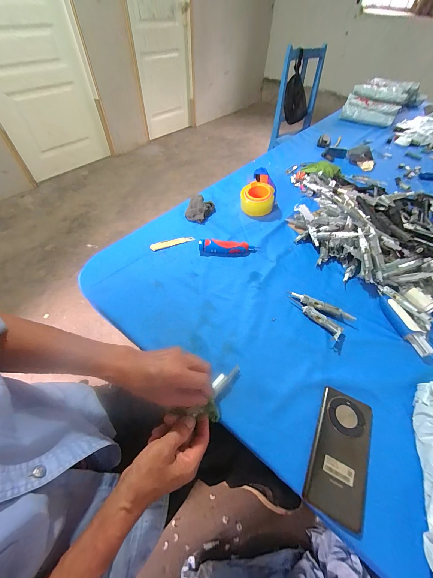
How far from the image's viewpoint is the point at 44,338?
338 millimetres

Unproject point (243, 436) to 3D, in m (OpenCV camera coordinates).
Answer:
(0.042, 0.229, 0.357)

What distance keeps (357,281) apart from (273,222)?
282mm

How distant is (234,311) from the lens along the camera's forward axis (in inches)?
19.63

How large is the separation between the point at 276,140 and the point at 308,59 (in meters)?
0.451

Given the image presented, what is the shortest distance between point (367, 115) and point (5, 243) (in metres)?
2.296

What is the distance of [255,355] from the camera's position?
439 millimetres

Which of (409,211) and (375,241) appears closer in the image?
(375,241)

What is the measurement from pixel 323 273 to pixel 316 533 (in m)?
0.830

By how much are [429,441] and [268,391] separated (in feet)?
0.788

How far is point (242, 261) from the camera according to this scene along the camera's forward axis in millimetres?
585

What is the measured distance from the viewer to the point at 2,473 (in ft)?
0.786

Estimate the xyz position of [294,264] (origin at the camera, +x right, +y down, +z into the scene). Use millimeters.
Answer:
(197, -61, 583)

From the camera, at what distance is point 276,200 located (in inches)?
29.44

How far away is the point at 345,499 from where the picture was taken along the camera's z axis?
310mm

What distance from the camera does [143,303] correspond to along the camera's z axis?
50.6cm

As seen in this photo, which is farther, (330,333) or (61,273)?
(61,273)

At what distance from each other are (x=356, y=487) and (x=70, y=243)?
1.758 m

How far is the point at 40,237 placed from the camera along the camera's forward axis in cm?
161.5

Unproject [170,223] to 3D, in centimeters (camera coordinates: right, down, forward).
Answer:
(-13.5, -19.4, 67.8)

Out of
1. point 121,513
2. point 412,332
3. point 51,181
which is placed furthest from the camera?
point 51,181

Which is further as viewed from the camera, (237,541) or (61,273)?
(61,273)

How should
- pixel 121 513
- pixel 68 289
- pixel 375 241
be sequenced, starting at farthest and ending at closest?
pixel 68 289, pixel 375 241, pixel 121 513
